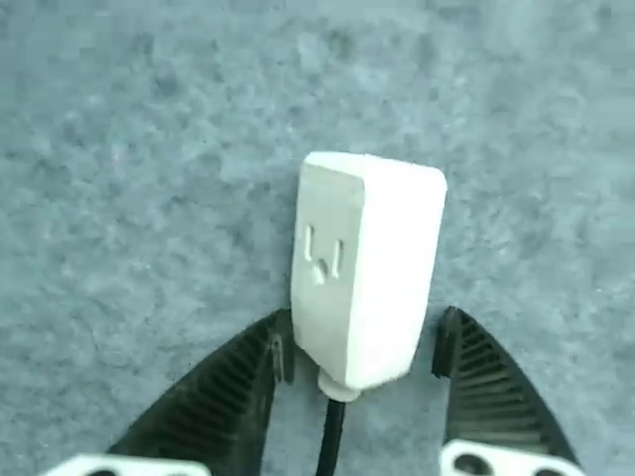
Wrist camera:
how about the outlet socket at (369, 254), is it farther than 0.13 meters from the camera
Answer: No
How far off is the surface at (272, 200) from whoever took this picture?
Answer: About 0.115 meters
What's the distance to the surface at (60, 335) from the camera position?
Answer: About 0.122 meters
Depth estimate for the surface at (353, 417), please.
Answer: About 0.131 meters
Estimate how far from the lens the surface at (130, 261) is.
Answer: About 0.118 meters
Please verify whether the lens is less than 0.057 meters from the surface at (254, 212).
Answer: No
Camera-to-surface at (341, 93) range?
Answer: About 0.109 meters
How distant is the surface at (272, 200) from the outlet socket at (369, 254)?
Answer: About 0.033 meters
